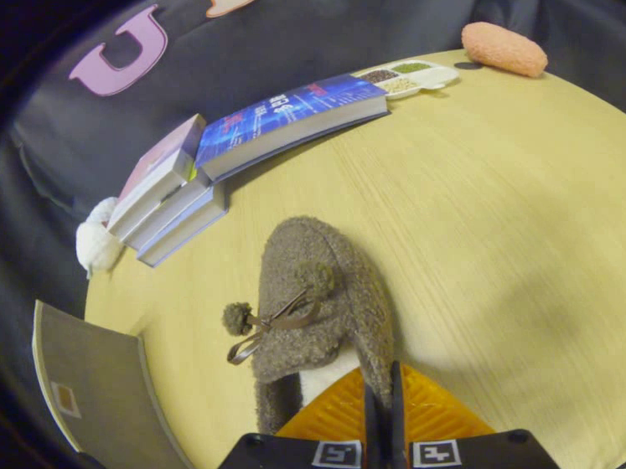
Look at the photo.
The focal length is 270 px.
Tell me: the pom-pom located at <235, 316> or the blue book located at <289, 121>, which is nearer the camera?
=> In the depth comparison of the pom-pom located at <235, 316> and the blue book located at <289, 121>, the closer one is the pom-pom.
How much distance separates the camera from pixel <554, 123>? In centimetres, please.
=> The distance from the camera to pixel <554, 123> is 22.2 cm.
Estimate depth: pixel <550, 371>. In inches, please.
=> From the viewpoint of this photo, pixel <550, 371> is 4.3 in away.
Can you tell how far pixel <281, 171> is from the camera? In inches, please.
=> Relative to the camera, pixel <281, 171> sits at a depth of 13.8 in.
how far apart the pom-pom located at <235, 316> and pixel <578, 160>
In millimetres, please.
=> Going straight from the pom-pom located at <235, 316> to pixel <578, 160> covers 361 mm.
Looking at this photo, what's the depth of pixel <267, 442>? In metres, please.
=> The range from the camera to pixel <267, 442> is 0.064 m.
